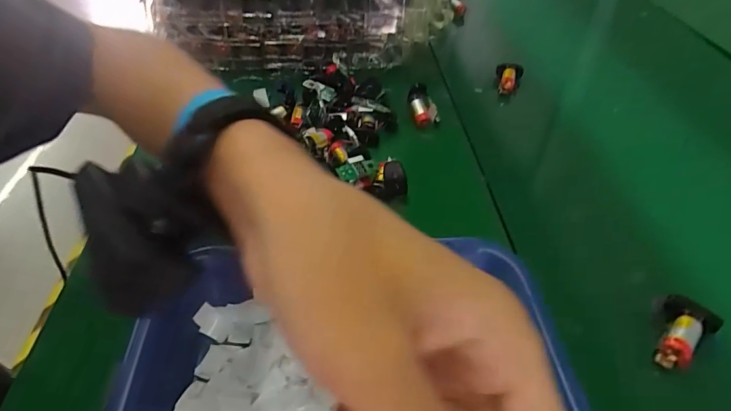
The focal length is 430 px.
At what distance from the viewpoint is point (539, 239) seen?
97.1 centimetres

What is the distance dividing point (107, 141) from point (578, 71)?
0.80 meters

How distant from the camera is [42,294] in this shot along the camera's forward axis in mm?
615

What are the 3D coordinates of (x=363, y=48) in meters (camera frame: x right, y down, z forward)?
(-0.003, -0.191, 0.521)

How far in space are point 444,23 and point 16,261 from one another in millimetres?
703

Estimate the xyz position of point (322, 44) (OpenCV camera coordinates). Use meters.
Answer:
(-0.051, -0.189, 0.504)

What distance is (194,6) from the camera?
0.47 meters

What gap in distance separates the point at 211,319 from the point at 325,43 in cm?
34.7

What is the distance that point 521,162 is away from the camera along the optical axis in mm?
885

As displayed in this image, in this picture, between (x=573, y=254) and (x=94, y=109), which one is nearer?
(x=94, y=109)

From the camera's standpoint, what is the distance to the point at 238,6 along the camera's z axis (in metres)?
0.47

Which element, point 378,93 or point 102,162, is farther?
point 102,162

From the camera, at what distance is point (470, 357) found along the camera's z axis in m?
0.12

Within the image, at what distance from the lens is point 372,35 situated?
508mm

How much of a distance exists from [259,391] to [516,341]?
0.571ft

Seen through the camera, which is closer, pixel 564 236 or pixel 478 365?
pixel 478 365

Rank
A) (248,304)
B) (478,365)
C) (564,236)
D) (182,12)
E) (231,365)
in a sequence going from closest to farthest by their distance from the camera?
(478,365) < (231,365) < (248,304) < (182,12) < (564,236)

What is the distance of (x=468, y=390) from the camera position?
5.20 inches

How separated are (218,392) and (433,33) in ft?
1.80

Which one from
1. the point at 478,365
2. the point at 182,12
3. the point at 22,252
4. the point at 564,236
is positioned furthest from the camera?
the point at 564,236

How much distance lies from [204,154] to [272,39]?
0.39 m

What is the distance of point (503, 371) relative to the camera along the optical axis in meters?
0.12

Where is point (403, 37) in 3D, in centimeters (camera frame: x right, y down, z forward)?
(4.7, -21.1, 54.0)
